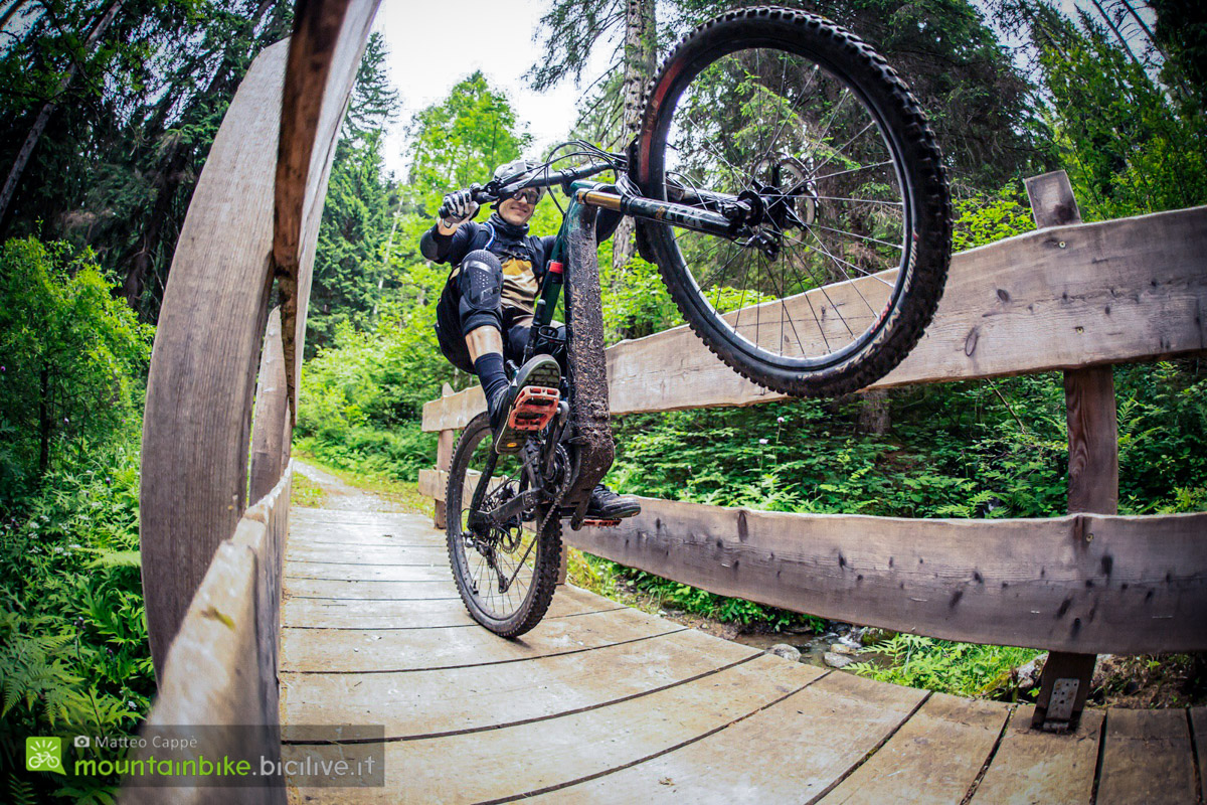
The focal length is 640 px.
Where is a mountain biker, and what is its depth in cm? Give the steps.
Pixel: (499, 307)
Endpoints: (463, 191), (587, 516)
Span in pixels = √((587 − 463)² + (516 − 191)²) = 348 px
True span ≈ 108.5 cm
Depth = focal length × true span ÷ span in pixels = 640 × 108.5 ÷ 348 = 199.5 cm
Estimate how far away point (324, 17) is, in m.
0.694
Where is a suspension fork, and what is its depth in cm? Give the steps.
Pixel: (672, 210)
Endpoints: (573, 195), (752, 217)
Span in pixels = √((752 − 573)² + (217 − 195)²) = 180 px
True span ≈ 39.0 cm
Depth = focal length × true span ÷ span in pixels = 640 × 39.0 ÷ 180 = 138.7 cm
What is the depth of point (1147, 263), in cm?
132.3
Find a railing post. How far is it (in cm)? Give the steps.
Pixel: (1084, 470)
Endpoints: (1060, 170), (1074, 726)
Span in pixels = √((1074 − 1060)² + (726 − 170)²) = 556 px
True span ≈ 121.7 cm
Depth = focal length × true span ÷ span in pixels = 640 × 121.7 ÷ 556 = 140.1 cm
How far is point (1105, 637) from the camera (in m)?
1.323
